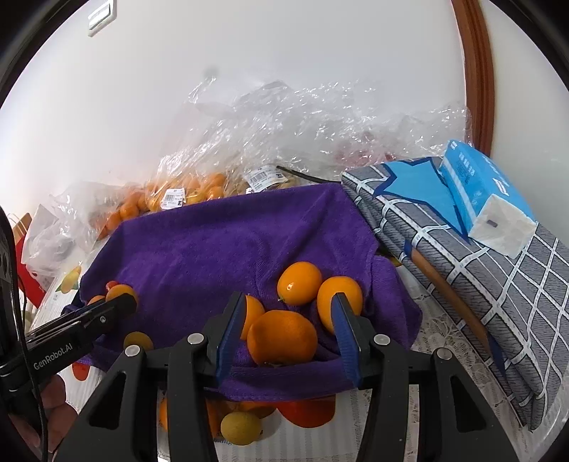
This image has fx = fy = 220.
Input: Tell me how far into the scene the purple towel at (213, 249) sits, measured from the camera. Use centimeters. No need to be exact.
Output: About 24 cm
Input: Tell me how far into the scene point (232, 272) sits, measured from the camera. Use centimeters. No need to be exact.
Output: About 21 cm
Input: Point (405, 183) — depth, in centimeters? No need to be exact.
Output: About 22 cm
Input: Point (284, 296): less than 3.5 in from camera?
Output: No
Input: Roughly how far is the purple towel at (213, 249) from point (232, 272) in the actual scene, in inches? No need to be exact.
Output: About 2 in
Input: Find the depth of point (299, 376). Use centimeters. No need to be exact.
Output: About 10 cm
